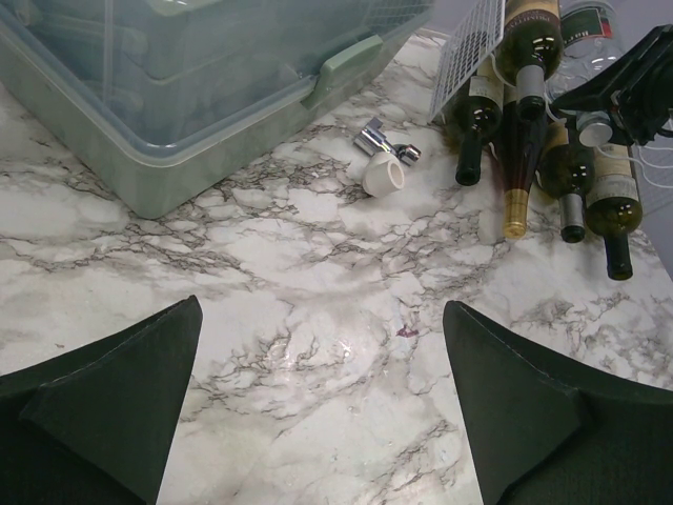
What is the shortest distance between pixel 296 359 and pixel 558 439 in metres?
0.308

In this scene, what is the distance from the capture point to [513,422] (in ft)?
0.298

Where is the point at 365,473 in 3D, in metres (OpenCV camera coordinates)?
(0.022, 0.184, 0.348)

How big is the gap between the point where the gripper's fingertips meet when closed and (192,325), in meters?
0.045

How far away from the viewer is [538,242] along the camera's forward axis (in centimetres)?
58.9

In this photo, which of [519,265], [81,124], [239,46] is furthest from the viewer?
[519,265]

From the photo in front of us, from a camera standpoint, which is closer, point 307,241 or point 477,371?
point 477,371

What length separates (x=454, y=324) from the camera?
0.448 ft

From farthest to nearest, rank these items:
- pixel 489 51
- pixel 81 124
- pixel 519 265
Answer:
pixel 519 265 > pixel 489 51 > pixel 81 124

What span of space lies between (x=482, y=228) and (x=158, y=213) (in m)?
0.397

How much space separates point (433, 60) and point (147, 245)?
55.3 cm

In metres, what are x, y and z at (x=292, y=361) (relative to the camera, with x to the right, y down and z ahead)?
(-0.041, 0.091, 0.362)

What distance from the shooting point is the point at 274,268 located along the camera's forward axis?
0.392m

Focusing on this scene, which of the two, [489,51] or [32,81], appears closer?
[32,81]

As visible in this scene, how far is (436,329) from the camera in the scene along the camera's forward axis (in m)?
0.444

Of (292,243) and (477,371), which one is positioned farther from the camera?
(292,243)

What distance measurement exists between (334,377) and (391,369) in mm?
62

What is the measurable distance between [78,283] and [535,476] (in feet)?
1.104

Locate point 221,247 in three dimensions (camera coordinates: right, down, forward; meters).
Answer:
(-0.109, -0.009, 0.378)

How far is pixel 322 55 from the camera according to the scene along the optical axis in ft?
1.133

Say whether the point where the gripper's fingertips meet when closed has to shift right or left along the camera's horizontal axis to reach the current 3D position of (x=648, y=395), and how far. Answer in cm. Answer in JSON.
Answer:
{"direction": "right", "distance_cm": 5.7}

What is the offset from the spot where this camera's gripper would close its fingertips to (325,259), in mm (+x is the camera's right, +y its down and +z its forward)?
(-8, -17, 272)

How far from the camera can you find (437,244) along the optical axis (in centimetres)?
49.9

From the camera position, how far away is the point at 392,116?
1.861 ft

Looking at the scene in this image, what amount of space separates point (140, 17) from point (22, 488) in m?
0.212

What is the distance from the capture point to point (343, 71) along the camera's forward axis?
1.181 feet

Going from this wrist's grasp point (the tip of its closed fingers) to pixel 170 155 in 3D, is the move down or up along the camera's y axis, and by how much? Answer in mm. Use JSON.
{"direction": "up", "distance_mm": 85}
